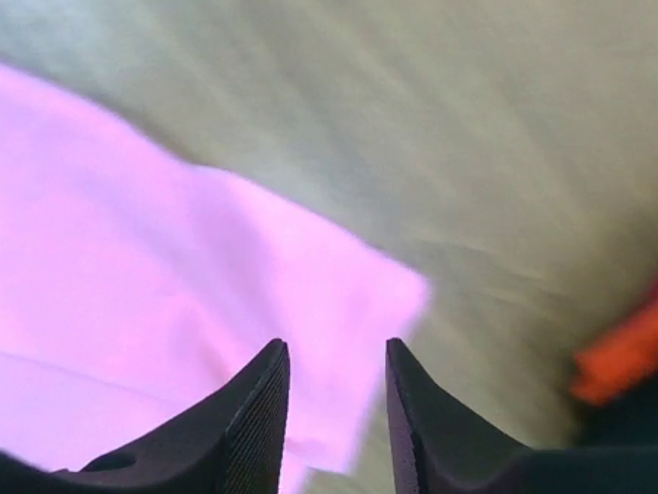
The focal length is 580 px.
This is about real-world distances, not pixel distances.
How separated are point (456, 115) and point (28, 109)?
0.156 metres

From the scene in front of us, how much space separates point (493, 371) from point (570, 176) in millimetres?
94

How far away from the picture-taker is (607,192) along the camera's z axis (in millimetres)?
261

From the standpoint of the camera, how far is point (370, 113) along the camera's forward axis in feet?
0.746

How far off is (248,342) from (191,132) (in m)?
0.081

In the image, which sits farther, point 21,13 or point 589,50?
point 589,50

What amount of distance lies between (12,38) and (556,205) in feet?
0.714

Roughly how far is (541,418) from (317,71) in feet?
0.617

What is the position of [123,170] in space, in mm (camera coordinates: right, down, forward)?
(-72, -26, 207)

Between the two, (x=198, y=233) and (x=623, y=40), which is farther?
(x=623, y=40)

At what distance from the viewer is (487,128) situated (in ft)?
0.791

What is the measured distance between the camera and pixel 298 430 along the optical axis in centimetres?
23.7

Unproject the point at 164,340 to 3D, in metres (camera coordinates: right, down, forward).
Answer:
(-0.061, 0.035, 0.219)

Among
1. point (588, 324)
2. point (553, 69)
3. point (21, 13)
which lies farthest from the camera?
point (588, 324)

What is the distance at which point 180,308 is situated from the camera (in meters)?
0.219

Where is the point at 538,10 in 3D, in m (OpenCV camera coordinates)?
(0.087, -0.098, 0.240)

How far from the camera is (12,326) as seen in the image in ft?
0.671

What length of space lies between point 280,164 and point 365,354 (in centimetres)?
8.5

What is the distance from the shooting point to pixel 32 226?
20.2cm

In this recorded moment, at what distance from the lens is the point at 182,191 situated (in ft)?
0.700

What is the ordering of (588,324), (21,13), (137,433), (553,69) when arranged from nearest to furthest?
(21,13), (137,433), (553,69), (588,324)

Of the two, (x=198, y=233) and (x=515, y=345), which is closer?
(x=198, y=233)

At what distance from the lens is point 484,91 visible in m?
0.238
